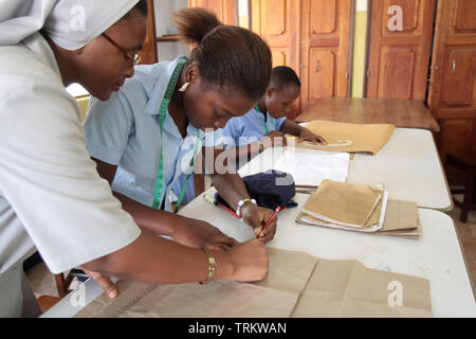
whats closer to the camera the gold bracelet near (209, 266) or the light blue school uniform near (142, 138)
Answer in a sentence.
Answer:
Between the light blue school uniform near (142, 138) and the gold bracelet near (209, 266), the nearer to the camera turns out to be the gold bracelet.
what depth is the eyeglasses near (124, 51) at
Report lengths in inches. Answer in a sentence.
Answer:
From where the picture was taken, the eyeglasses near (124, 51) is about 46.4 in away.
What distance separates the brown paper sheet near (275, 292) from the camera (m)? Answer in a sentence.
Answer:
The estimated depth of the brown paper sheet near (275, 292) from the camera is 1.257 m.
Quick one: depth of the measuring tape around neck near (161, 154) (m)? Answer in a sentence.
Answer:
Measured from the camera, the measuring tape around neck near (161, 154) is 1.560 m away.
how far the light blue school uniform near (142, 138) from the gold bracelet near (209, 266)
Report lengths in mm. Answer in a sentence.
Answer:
In the real scene, the light blue school uniform near (142, 138) and the gold bracelet near (209, 266) are separated by 444 mm, point to point.
